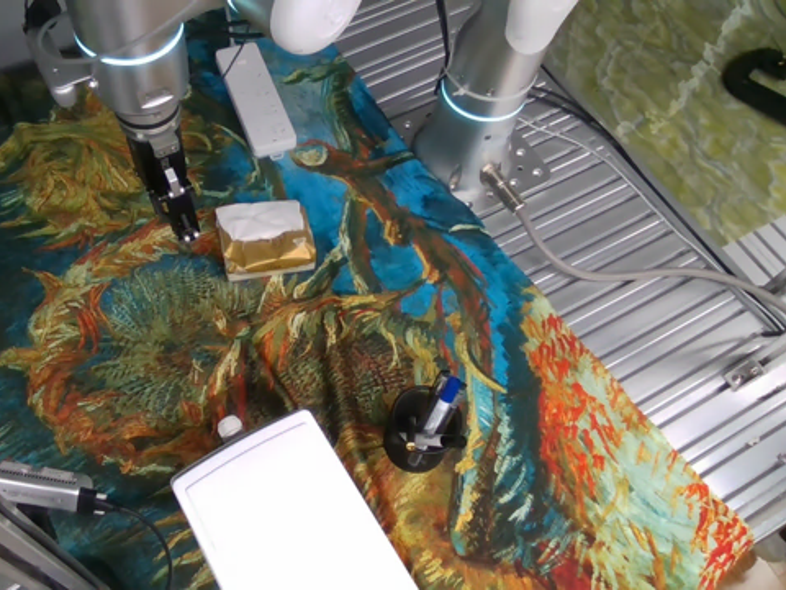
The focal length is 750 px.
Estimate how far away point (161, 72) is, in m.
0.704
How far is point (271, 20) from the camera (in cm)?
62.8
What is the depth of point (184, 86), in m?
0.751
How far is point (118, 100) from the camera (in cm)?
72.6
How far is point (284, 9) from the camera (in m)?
0.613
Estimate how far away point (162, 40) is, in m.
0.675
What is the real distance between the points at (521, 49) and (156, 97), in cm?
50.0
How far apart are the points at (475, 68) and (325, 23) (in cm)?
43.7
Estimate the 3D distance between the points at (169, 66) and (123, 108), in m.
0.066
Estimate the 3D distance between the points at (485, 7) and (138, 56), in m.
0.485
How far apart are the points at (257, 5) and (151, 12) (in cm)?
9.2
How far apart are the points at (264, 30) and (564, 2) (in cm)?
45.6
